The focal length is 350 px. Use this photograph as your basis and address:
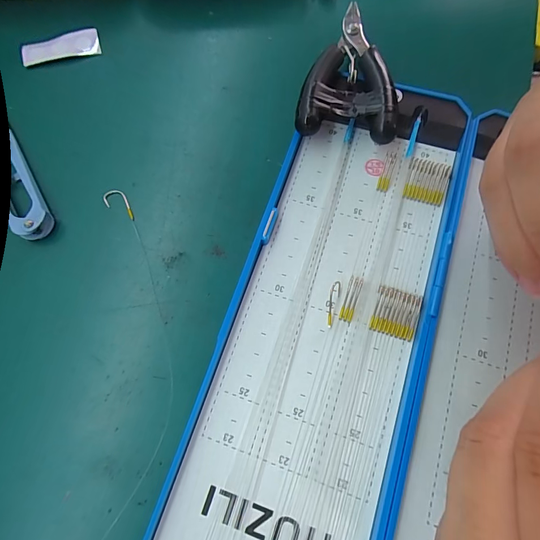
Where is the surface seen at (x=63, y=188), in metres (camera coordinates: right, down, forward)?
(-0.112, -0.044, 0.189)

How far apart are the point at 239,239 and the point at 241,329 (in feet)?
0.157

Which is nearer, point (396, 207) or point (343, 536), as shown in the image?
point (343, 536)

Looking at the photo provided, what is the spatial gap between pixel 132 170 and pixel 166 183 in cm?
2.1

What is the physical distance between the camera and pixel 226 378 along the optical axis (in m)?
0.159

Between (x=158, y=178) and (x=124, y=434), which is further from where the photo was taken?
(x=158, y=178)

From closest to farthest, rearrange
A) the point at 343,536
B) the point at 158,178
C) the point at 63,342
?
1. the point at 343,536
2. the point at 63,342
3. the point at 158,178

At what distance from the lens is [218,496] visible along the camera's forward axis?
0.145 meters

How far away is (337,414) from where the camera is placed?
153 mm

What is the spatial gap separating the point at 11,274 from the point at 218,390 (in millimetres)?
121

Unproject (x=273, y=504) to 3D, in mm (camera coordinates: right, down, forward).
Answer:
(1, 96, 144)

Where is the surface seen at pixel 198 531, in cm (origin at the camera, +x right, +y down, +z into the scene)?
(-2.9, 10.6, 14.2)

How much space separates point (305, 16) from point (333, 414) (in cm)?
25.2

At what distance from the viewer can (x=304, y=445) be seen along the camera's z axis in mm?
149

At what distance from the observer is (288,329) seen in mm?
165

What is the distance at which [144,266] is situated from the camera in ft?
0.588

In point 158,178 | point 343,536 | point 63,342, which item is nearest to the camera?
point 343,536

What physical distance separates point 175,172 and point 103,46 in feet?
0.344

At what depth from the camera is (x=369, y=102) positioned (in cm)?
18.0

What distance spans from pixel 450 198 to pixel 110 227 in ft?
0.582

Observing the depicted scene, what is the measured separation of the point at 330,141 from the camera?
19.5 cm

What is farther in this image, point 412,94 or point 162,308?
point 412,94

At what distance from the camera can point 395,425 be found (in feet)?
0.494
